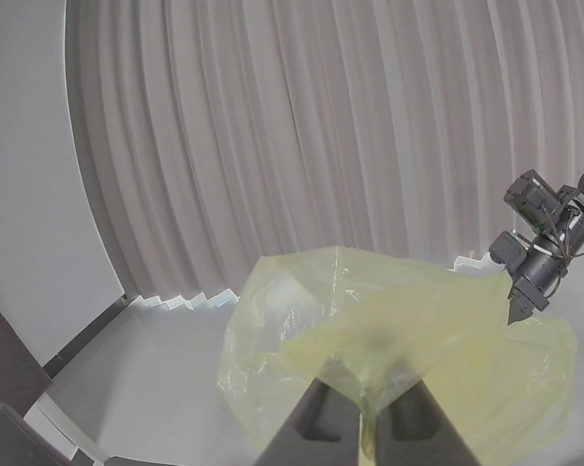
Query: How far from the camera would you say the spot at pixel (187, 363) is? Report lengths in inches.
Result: 49.5in
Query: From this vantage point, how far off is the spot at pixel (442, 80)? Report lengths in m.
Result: 0.980m
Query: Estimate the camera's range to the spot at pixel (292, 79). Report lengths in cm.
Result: 118.9cm
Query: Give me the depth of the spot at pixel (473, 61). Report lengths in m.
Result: 0.891m
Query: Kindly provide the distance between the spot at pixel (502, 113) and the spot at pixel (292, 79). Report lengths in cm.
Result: 106.6cm
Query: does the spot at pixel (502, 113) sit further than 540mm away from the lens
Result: Yep
